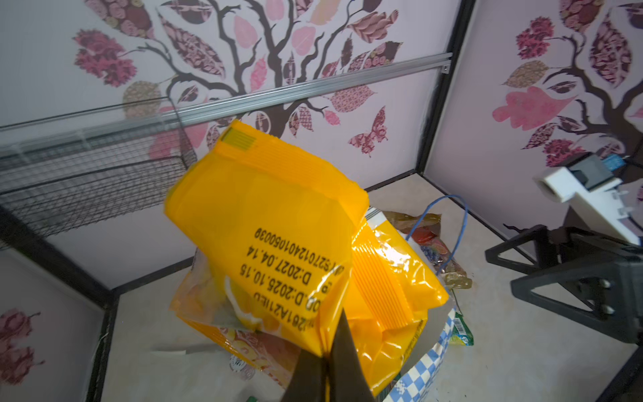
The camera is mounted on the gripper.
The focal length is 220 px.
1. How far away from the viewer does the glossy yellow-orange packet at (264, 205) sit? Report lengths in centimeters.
7.8
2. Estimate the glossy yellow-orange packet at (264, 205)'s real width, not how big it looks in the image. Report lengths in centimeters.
6.8
